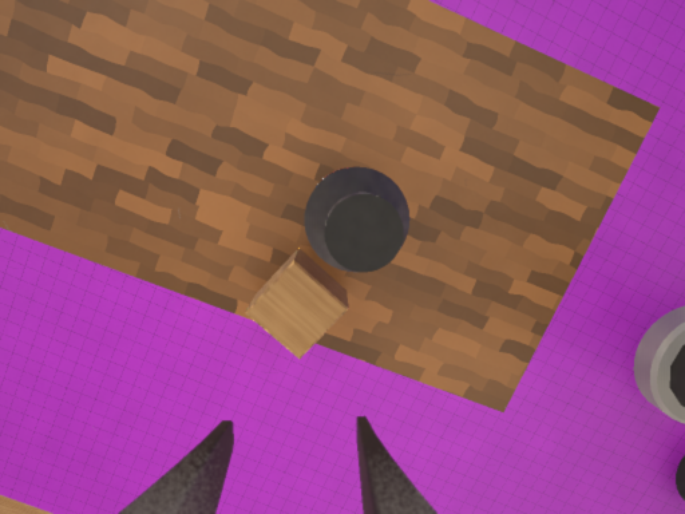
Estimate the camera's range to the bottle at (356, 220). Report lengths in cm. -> 16.4
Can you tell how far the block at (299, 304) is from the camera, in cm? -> 27.1
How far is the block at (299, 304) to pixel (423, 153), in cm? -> 13.3
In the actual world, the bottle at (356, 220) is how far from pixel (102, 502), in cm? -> 33.9
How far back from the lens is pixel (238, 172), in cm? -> 29.9
